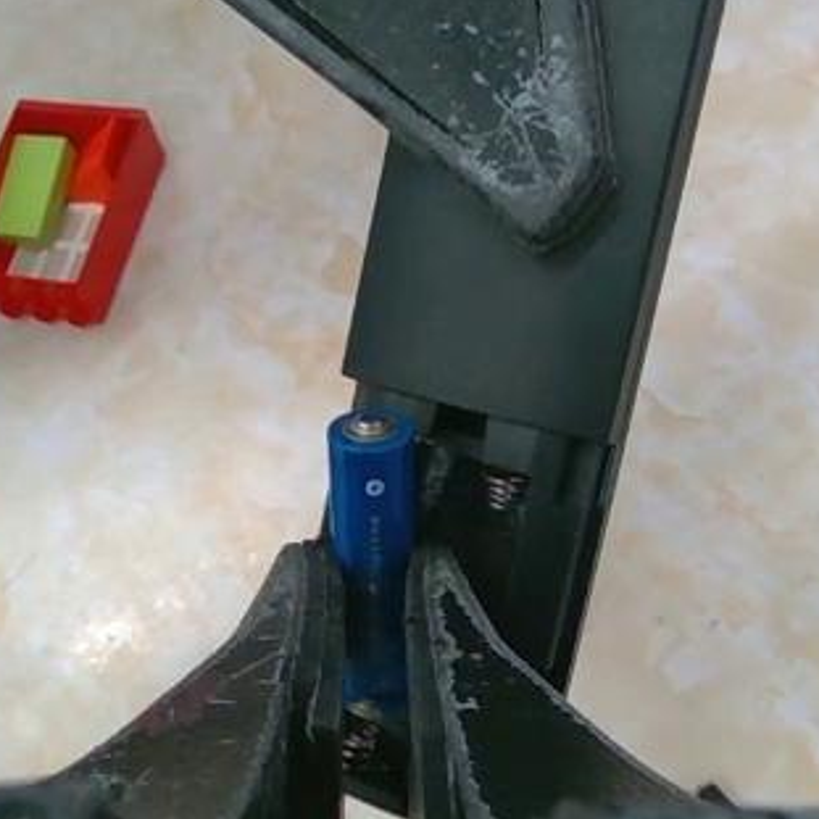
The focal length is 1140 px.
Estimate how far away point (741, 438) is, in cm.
44.3
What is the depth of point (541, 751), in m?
0.083
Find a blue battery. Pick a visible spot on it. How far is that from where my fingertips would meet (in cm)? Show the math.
Where the fingertips would meet: pixel (375, 571), depth: about 14.9 cm
Blue battery: pixel (369, 438), depth: about 13.5 cm
Forward = object depth - fingertip depth = 13.5 - 14.9 = -1.4 cm
Right of the fingertips: about 0.0 cm
Down from the fingertips: about -1.7 cm
Straight-line distance = sqrt(forward^2 + right^2 + down^2) = sqrt((-1.4)^2 + 0.0^2 + (-1.7)^2) = 2.2 cm
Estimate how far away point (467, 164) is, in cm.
13.1
